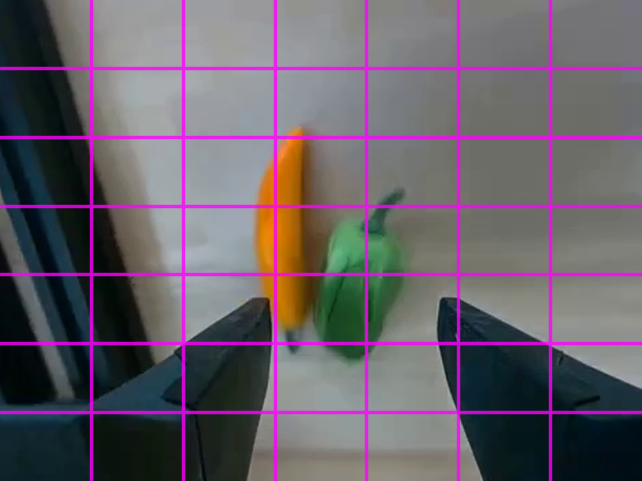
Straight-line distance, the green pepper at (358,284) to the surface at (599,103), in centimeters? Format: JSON {"value_cm": 7.3}
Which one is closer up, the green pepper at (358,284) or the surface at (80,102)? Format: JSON {"value": "green pepper at (358,284)"}
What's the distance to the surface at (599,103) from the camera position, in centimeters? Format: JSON {"value_cm": 10.5}
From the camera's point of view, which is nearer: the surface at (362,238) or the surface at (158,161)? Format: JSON {"value": "surface at (362,238)"}
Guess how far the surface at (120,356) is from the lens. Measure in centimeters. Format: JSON {"value_cm": 14.8}
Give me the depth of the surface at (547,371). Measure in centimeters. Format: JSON {"value_cm": 6.8}
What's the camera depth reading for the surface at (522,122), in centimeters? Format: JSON {"value_cm": 11.1}
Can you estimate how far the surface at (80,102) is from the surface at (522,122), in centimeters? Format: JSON {"value_cm": 13.3}
